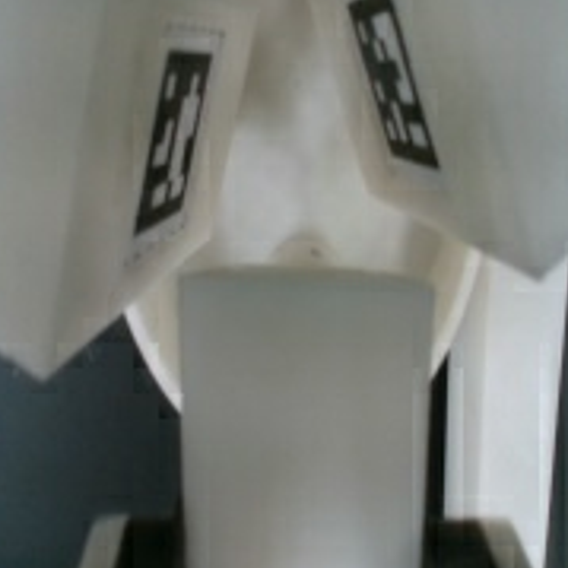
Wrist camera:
Operator: Would you say the surface at (464, 337) or the surface at (134, 160) is farther from the camera?
Robot: The surface at (464, 337)
Operator: If I'm looking through this camera, how far away is the surface at (74, 312)? Use inches.
Robot: 3.1 inches
Operator: What distance is the surface at (315, 398) from the camera at? Use inches.
Robot: 3.0 inches
Operator: How far is the surface at (515, 90) located from the surface at (74, 312)? Use inches.
Robot: 2.6 inches
